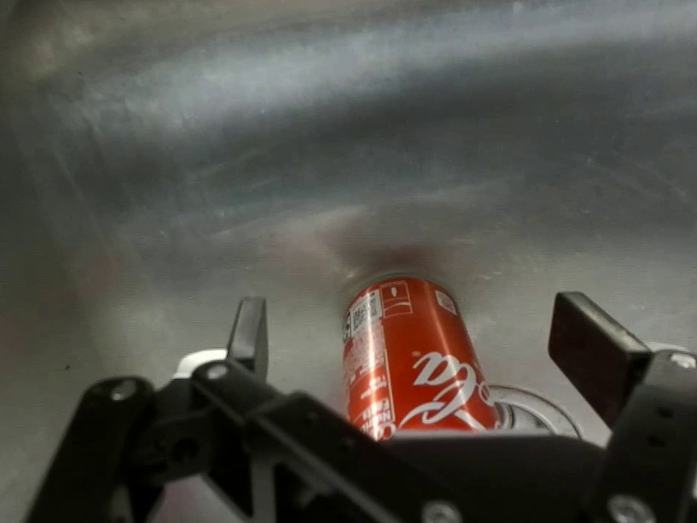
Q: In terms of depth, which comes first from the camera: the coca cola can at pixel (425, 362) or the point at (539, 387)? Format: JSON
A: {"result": "coca cola can at pixel (425, 362)"}
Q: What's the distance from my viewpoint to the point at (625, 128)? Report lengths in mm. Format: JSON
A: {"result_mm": 211}
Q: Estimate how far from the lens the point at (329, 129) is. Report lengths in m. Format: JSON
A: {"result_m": 0.208}
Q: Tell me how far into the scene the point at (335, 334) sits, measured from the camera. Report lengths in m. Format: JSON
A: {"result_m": 0.254}
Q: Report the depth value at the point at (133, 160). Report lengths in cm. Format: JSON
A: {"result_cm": 20.8}
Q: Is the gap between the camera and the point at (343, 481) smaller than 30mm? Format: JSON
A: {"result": false}
